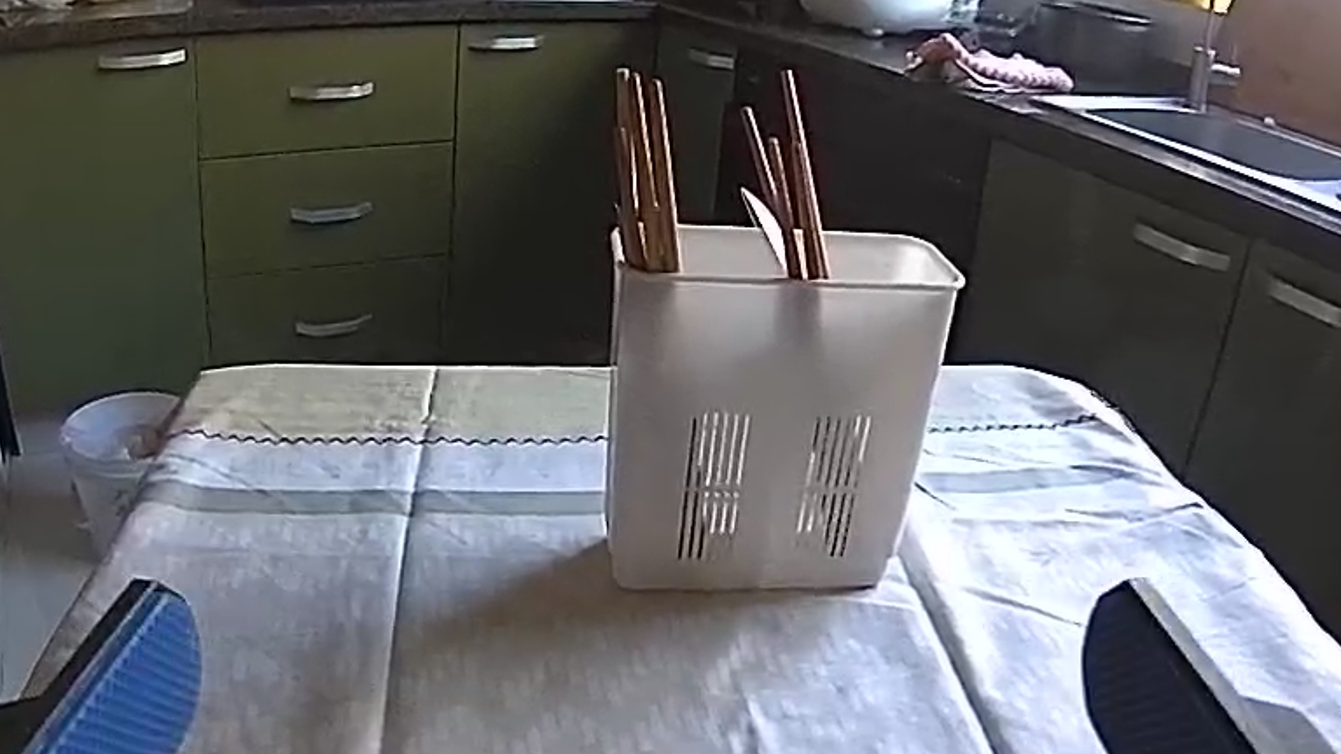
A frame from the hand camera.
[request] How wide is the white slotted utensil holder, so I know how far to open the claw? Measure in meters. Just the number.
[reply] 0.135
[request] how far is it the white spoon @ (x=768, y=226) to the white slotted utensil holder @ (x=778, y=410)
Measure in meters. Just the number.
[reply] 0.081
